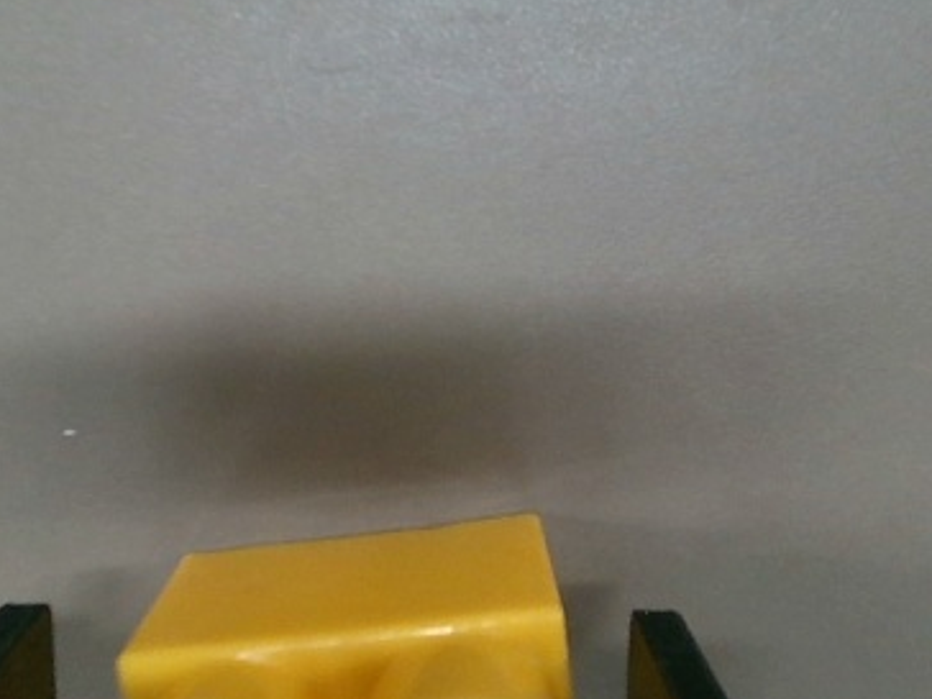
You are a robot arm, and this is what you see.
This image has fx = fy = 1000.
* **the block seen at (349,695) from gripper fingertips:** 3 cm
